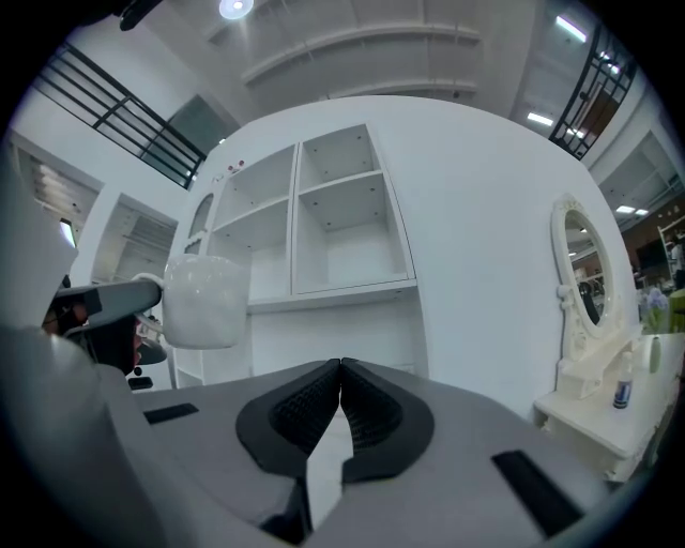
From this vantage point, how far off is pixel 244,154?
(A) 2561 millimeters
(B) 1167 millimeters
B
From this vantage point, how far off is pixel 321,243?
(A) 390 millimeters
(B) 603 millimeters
B
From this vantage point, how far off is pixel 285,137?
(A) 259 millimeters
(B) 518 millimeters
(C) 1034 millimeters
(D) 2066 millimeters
C
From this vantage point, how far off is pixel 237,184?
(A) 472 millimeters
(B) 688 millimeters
B
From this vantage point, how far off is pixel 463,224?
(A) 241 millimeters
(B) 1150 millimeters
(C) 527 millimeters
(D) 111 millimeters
C
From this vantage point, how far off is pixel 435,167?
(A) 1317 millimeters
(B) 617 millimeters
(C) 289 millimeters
B
